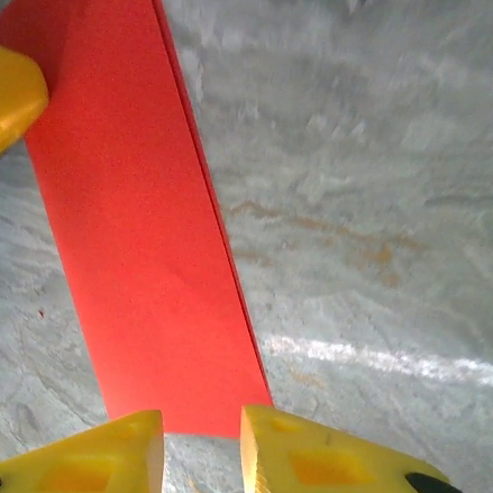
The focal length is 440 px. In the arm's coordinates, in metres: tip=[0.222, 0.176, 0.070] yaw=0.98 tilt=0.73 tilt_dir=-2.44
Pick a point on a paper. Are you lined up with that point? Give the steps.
Paper: pixel (142, 250)
Where the gripper would land if lowered vertically: (322, 338)
Error right in the picture: about -0.077 m
Error up in the picture: about 0.018 m
Picture right, in the arm's axes = (cos(yaw), sin(yaw)) = (cos(0.98), sin(0.98)) = (0.557, 0.830)
Picture up, in the arm's axes = (-sin(yaw), cos(yaw)) = (-0.830, 0.557)
Move = error right * picture right + error up * picture up = -0.077 * (0.557, 0.830) + 0.018 * (-0.830, 0.557) = (-0.058, -0.054) m
Goal = tip + move = (0.222, 0.176) + (-0.058, -0.054) = (0.164, 0.122) m
Distance to move = sqrt((-0.058)^2 + (-0.054)^2) = 0.079 m
Lined up (within 0.02 m)? 0.079 >= 0.02, so no
